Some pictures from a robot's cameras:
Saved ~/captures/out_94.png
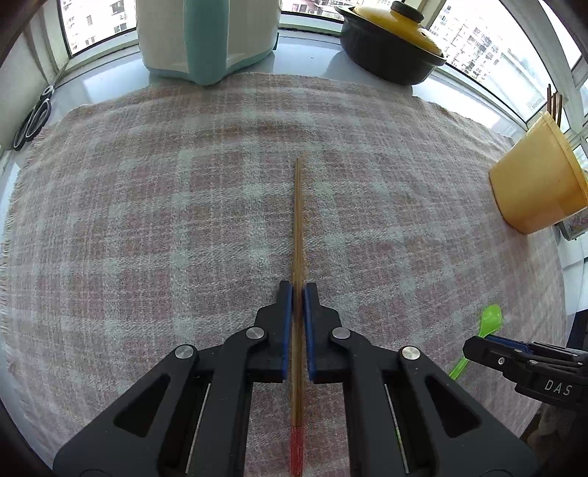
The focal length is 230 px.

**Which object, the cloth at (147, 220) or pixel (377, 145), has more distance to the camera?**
pixel (377, 145)

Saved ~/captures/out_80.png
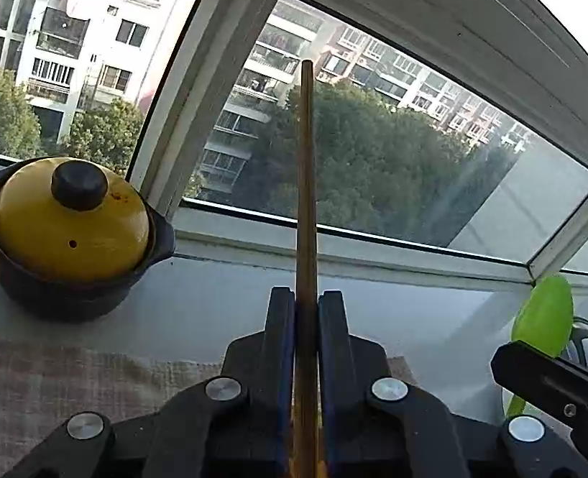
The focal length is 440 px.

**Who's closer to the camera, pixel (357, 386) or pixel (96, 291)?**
pixel (357, 386)

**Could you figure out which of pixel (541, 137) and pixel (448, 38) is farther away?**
pixel (541, 137)

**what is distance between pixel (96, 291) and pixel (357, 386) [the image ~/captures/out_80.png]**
roughly 301 millimeters

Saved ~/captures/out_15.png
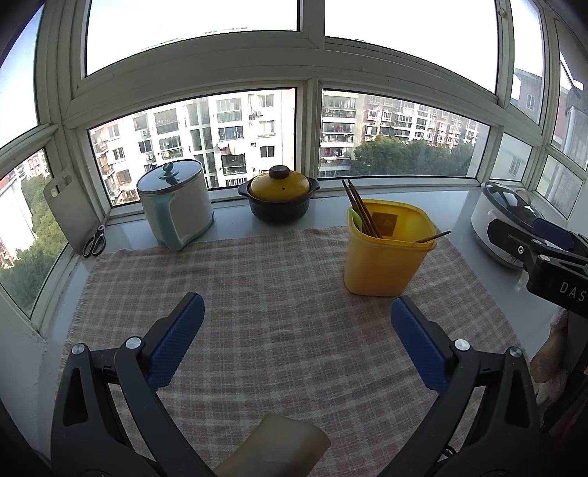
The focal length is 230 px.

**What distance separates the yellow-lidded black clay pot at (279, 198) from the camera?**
roughly 503 millimeters

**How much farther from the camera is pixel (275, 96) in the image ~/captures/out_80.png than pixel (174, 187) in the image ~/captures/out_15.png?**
70 millimeters

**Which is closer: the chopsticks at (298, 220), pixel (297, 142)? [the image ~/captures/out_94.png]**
the chopsticks at (298, 220)

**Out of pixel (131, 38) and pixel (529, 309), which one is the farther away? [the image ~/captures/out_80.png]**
pixel (131, 38)

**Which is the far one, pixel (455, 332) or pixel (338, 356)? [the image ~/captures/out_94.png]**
pixel (455, 332)

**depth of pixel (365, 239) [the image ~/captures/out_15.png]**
roughly 301 millimeters

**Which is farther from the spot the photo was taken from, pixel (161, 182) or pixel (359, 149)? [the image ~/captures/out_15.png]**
pixel (359, 149)

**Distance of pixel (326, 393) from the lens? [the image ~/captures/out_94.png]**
roughly 108 millimeters

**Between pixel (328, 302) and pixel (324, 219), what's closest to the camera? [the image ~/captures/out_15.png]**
pixel (328, 302)

